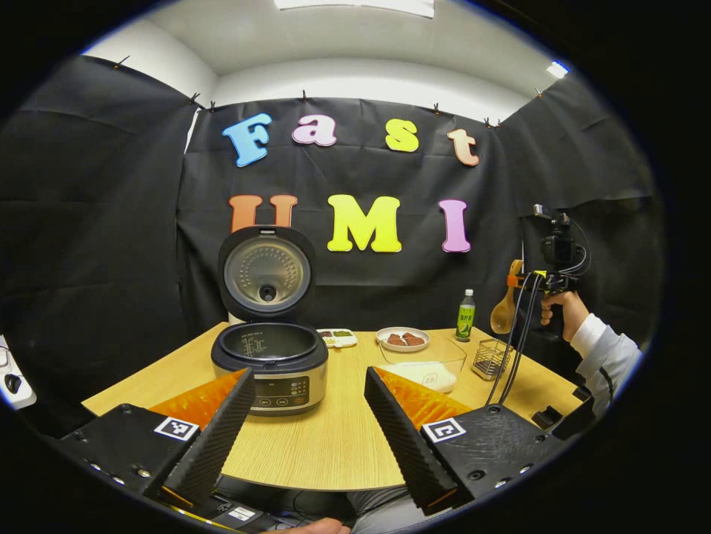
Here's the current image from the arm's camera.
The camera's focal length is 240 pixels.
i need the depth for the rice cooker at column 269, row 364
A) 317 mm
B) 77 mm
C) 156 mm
A
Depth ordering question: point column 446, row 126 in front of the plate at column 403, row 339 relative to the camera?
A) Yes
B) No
B
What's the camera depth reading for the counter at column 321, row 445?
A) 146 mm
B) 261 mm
B
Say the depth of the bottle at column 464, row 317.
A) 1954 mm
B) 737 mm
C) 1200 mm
B
